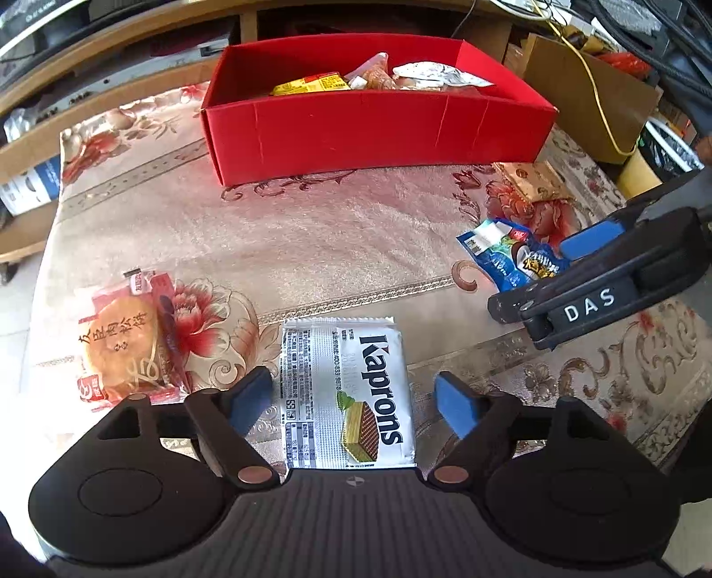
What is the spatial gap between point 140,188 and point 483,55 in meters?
0.369

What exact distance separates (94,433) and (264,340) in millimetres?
108

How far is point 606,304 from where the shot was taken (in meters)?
0.094

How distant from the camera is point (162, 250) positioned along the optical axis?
19.1cm

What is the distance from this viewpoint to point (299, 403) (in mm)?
132

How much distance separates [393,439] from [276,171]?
19.4 cm

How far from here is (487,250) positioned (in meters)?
0.203

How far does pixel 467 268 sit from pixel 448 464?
0.156 m

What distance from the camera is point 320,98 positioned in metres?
0.181

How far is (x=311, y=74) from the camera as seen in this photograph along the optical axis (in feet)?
1.007

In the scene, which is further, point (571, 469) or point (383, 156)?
point (383, 156)

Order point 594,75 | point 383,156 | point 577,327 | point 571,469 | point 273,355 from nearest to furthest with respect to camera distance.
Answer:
1. point 571,469
2. point 577,327
3. point 273,355
4. point 383,156
5. point 594,75

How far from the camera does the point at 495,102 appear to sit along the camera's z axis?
0.659ft

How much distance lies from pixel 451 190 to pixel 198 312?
7.77 inches

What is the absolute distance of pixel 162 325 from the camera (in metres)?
0.143

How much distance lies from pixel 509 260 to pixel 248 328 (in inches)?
6.44

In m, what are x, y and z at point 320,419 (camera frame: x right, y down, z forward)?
(-0.014, 0.049, 0.129)

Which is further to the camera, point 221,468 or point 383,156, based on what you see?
point 383,156

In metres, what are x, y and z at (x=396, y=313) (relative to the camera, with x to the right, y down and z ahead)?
(0.022, 0.008, 0.181)

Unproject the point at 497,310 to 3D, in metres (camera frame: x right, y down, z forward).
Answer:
(0.081, 0.006, 0.177)

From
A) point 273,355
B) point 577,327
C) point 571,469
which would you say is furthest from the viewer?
point 273,355

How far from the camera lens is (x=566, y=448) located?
6.0 cm

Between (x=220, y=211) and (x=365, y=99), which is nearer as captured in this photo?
(x=365, y=99)
